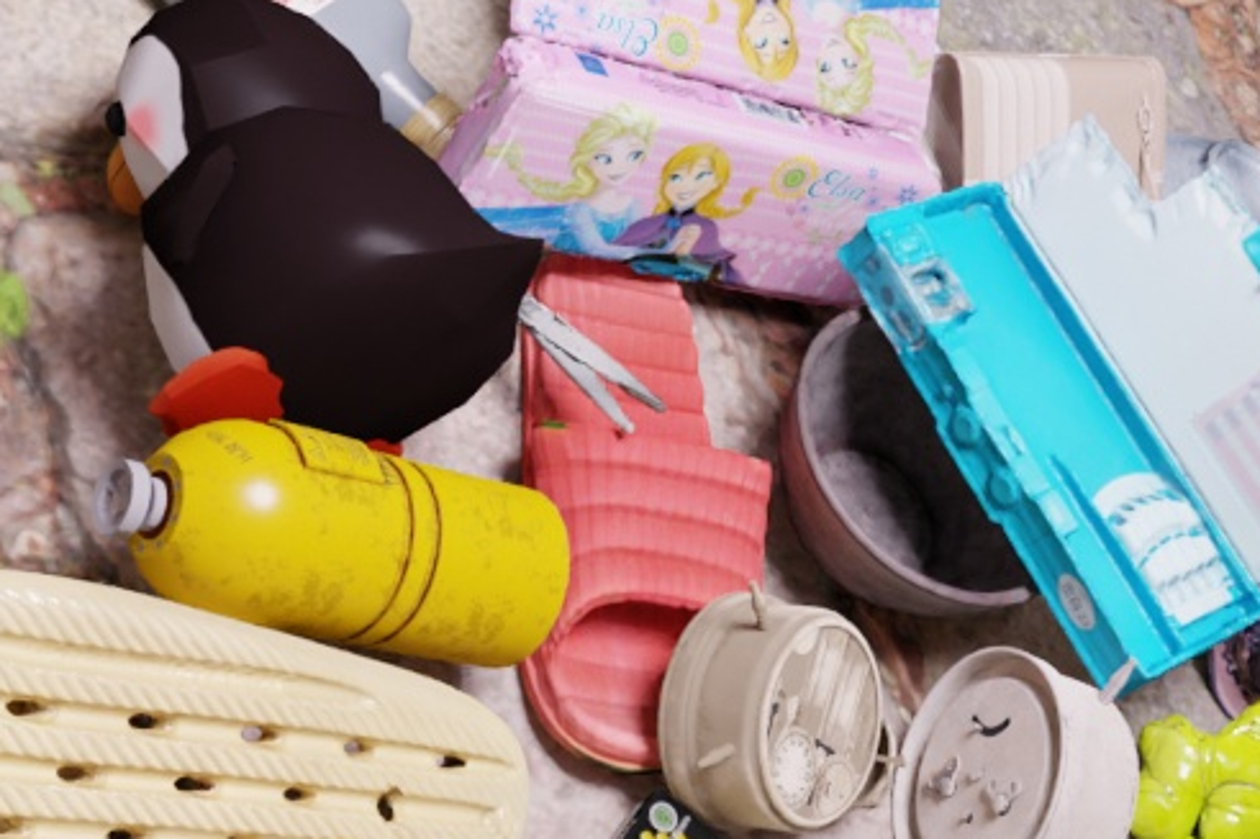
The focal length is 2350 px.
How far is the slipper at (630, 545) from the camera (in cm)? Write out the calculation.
Opposite edges: (646, 276), (639, 771)
Real size across the line of sight ≈ 19.9 cm
Apparent size = √((646 - 639)² + (771 - 276)²) = 495 px
Distance = focal length × real size / apparent size = 2350 × 19.9 / 495 = 94.5 cm
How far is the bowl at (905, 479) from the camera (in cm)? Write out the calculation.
Opposite edges: (818, 329), (991, 615)
Real size across the line of sight ≈ 14.4 cm
Apparent size = √((991 - 818)² + (615 - 329)²) = 334 px
Distance = focal length × real size / apparent size = 2350 × 14.4 / 334 = 101.3 cm
